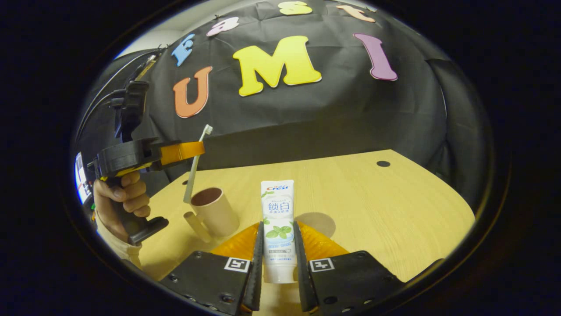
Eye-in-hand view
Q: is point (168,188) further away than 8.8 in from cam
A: Yes.
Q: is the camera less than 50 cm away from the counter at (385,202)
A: Yes.
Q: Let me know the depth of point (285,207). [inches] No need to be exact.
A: Approx. 5 in.
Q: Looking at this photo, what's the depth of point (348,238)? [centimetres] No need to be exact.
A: Approx. 20 cm.
